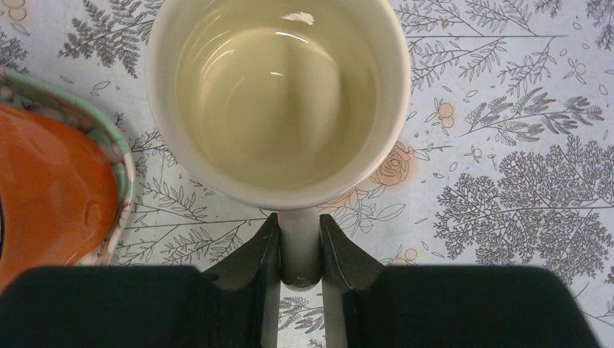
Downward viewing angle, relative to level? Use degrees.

82°

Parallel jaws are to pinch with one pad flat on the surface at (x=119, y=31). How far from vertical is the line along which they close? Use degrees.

0°

